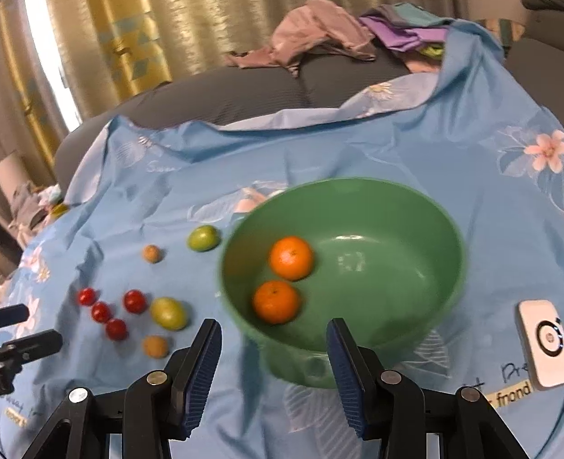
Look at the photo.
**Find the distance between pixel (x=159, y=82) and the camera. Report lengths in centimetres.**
~94.5 centimetres

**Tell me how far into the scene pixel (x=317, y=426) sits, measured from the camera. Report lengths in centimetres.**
~17.1 centimetres

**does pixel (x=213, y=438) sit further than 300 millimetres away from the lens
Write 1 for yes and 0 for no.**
0

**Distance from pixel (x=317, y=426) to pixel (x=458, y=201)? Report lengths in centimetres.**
~35.8 centimetres

